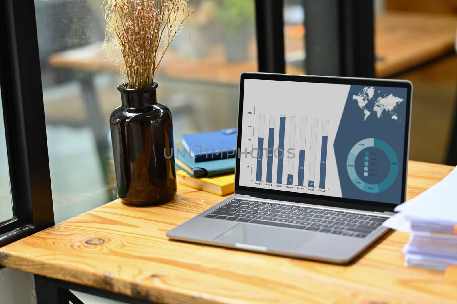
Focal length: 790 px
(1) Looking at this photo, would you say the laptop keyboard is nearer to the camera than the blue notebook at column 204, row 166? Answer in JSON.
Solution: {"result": true}
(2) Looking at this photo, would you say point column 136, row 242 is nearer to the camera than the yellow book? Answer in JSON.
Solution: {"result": true}
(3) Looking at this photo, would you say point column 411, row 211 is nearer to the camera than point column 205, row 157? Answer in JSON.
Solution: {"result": true}
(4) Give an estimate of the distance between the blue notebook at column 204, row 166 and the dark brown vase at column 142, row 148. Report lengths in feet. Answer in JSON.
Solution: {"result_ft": 0.5}
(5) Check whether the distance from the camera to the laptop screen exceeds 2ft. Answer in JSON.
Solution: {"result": true}
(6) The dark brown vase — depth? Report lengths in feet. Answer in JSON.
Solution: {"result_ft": 4.3}
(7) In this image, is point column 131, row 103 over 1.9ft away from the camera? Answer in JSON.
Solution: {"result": true}
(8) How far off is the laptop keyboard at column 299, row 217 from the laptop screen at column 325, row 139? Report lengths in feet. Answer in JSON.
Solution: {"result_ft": 0.4}
